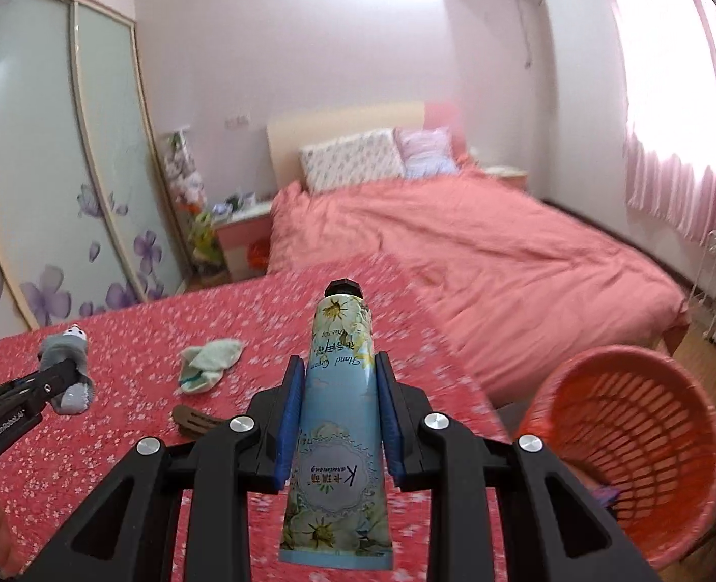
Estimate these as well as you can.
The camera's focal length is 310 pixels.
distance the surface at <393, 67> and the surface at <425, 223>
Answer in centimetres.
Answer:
Close to 150 centimetres.
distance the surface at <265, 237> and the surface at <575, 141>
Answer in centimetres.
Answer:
Close to 279 centimetres.
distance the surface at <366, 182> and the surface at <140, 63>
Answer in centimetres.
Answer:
Close to 202 centimetres.
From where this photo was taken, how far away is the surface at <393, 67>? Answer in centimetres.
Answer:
Its depth is about 194 centimetres.
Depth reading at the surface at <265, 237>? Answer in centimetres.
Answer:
Somewhere near 199 centimetres.
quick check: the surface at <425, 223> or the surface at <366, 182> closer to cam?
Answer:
The nearer one is the surface at <425, 223>.
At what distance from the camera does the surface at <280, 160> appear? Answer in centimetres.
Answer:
That's 204 centimetres.
